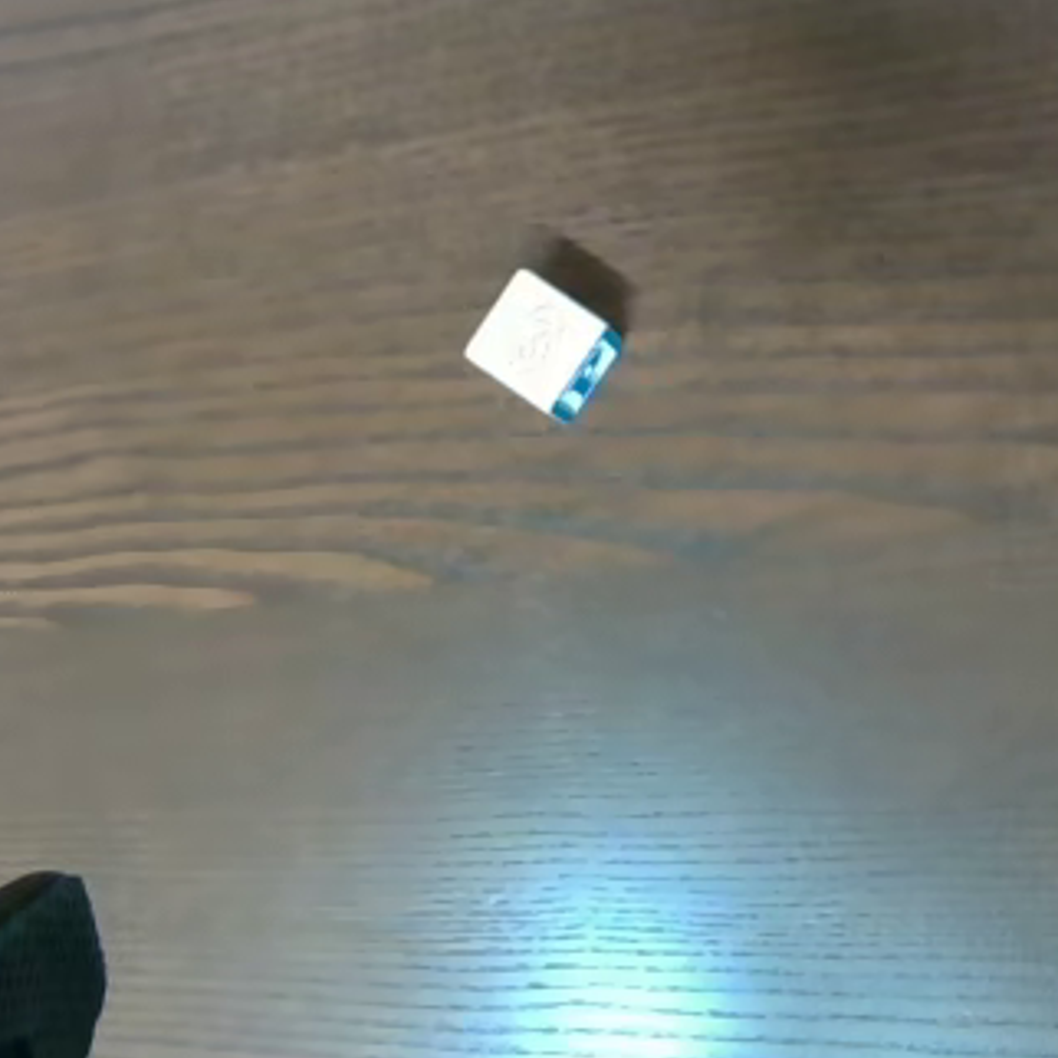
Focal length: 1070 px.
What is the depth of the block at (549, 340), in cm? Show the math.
Real size ≈ 3.0 cm
Endpoints: (514, 393), (575, 302)
Size in the image = √((575 − 514)² + (393 − 302)²) = 110 px
Distance = focal length × real size ÷ size in the image = 1070 × 3.0 ÷ 110 = 29.2 cm
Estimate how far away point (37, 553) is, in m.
0.365
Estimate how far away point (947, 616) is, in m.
0.304
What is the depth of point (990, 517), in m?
0.301
